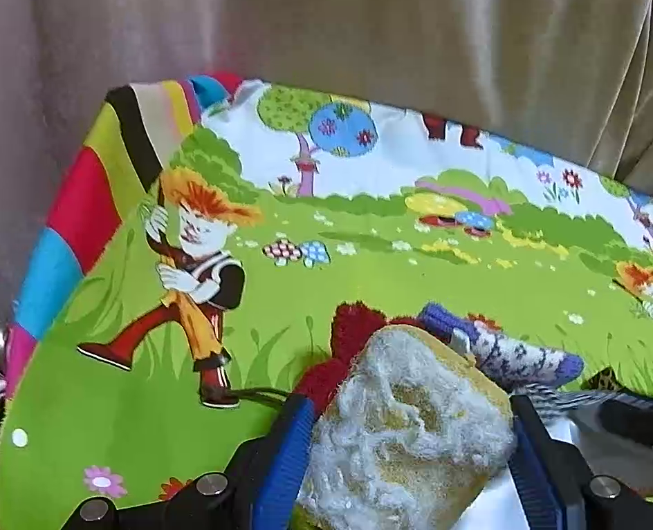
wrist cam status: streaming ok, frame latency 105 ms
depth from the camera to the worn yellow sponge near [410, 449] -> 10.2 cm
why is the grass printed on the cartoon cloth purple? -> The printed grass is green, not purple.
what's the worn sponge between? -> It's between the two blue-padded jaws of the gripper.
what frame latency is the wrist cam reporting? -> The wrist cam is reporting a frame latency of 105 ms.
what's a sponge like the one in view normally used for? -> It's normally used for scrubbing and wiping things clean, like dishes or surfaces.
